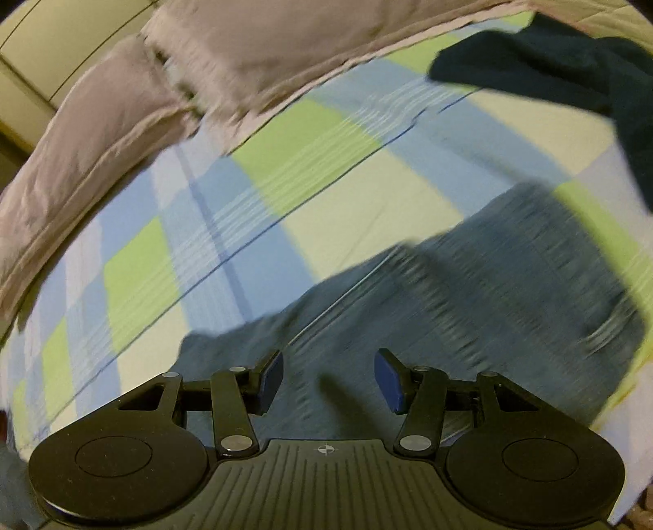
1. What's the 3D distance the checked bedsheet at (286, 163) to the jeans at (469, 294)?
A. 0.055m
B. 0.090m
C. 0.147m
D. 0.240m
D
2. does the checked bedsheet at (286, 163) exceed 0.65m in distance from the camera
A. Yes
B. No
B
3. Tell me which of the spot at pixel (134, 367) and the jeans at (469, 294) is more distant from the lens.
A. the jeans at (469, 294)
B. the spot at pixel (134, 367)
B
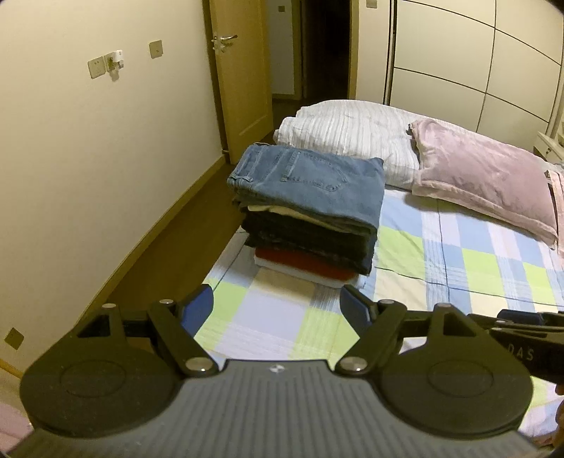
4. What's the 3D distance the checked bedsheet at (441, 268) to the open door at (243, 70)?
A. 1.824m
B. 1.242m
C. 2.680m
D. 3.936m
A
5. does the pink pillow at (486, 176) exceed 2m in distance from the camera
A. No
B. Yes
A
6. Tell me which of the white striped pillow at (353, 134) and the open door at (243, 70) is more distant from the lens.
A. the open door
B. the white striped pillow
A
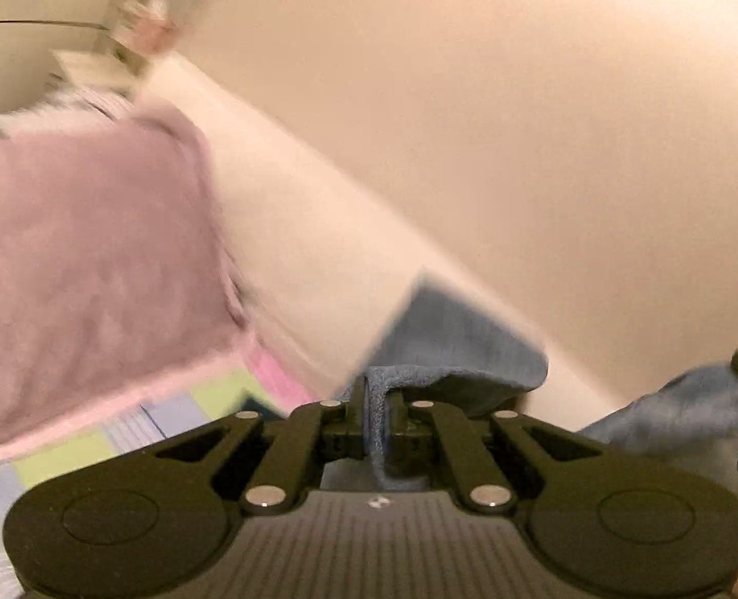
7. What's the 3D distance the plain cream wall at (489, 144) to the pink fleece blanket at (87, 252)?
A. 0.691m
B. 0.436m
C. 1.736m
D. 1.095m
A
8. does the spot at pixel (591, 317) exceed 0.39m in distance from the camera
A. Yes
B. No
A
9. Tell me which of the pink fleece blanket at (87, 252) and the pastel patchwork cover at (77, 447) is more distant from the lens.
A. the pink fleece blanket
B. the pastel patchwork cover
A
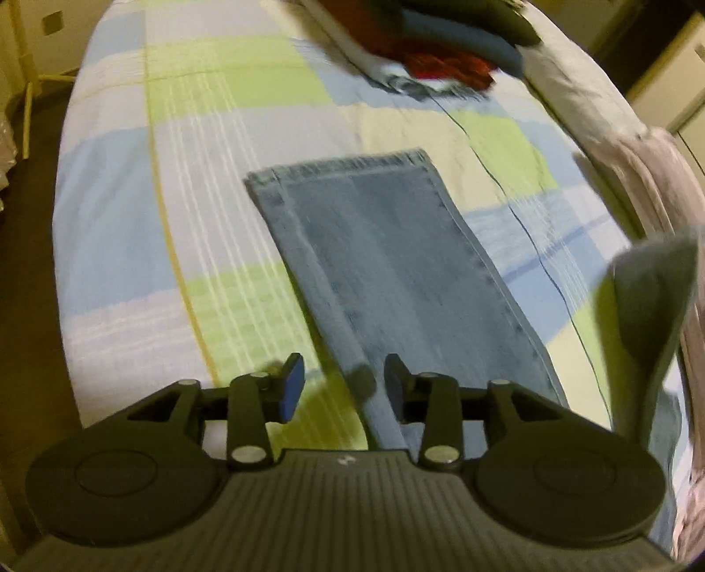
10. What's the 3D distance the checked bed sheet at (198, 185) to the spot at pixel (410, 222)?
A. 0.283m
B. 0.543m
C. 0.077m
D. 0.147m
D
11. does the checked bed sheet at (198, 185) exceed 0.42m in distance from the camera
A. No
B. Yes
A
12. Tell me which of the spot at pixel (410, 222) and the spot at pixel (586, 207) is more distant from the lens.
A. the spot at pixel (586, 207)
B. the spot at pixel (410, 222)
A
